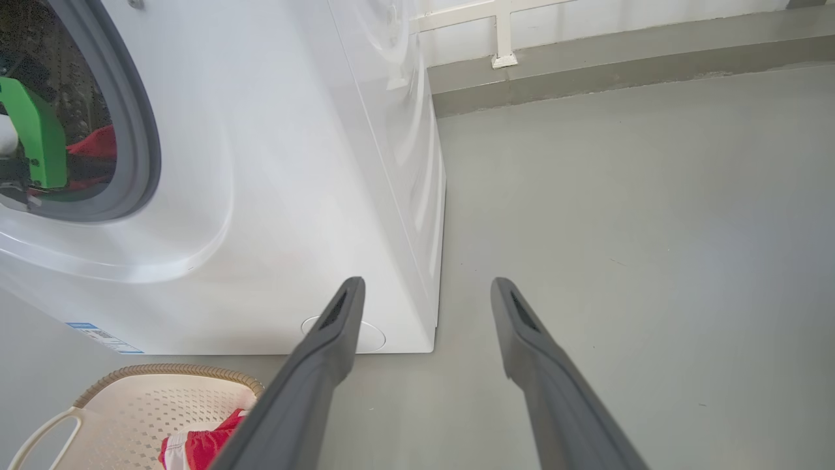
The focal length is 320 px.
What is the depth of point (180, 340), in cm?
46.2
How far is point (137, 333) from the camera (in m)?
0.465
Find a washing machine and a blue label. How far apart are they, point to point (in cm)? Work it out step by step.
Washing machine: pixel (294, 162), depth ≈ 21.6 cm
Blue label: pixel (98, 336), depth ≈ 49.6 cm
Gap in the image plane ≈ 48.9 cm
Depth gap = 49.6 - 21.6 = 28.0 cm
Straight-line distance = √(gap in the image plane² + depth gap²) = √(48.9² + 28.0²) = 56.3 cm
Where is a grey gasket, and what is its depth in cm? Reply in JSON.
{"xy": [140, 130], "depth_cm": 22.8}
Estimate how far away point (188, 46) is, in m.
0.182
